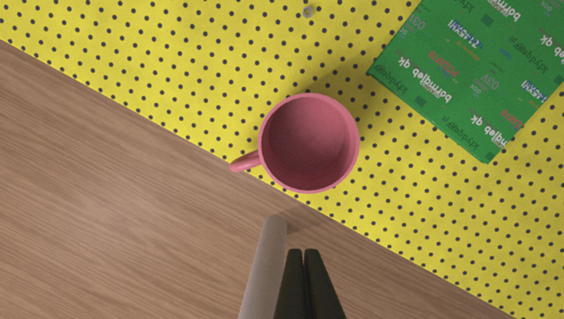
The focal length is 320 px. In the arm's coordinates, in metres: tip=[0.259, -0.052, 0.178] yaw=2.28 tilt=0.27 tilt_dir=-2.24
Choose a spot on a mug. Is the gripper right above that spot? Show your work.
Mug: at (305, 144)
Where the gripper would land: (298, 157)
Error right in the image ≈ 0.007 m
Error up in the image ≈ 0.015 m
Image right, in the arm's axes = (cos(yaw), sin(yaw)) = (cos(2.28), sin(2.28)) = (-0.651, 0.759)
Image up, in the arm's axes = (-sin(yaw), cos(yaw)) = (-0.759, -0.651)
Move = error right × image right + error up × image up = 0.007 × (-0.651, 0.759) + 0.015 × (-0.759, -0.651) = (-0.016, -0.004) m
Target = tip + move = (0.259, -0.052) + (-0.016, -0.004) = (0.243, -0.056) m
Length of the move = √((-0.016)² + (-0.004)²) = 0.016 m
Lined up (within 0.02 m)? 0.016 < 0.02, so yes
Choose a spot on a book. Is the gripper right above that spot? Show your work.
Book: at (476, 66)
Where the gripper would land: (298, 157)
Error right in the image ≈ 0.177 m
Error up in the image ≈ 0.099 m
Image right, in the arm's axes = (cos(yaw), sin(yaw)) = (cos(2.28), sin(2.28)) = (-0.651, 0.759)
Image up, in the arm's axes = (-sin(yaw), cos(yaw)) = (-0.759, -0.651)
Move = error right × image right + error up × image up = 0.177 × (-0.651, 0.759) + 0.099 × (-0.759, -0.651) = (-0.190, 0.070) m
Target = tip + move = (0.259, -0.052) + (-0.190, 0.070) = (0.069, 0.018) m
Length of the move = √((-0.190)² + 0.070²) = 0.202 m
Lined up (within 0.02 m)? 0.202 ≥ 0.02, so no
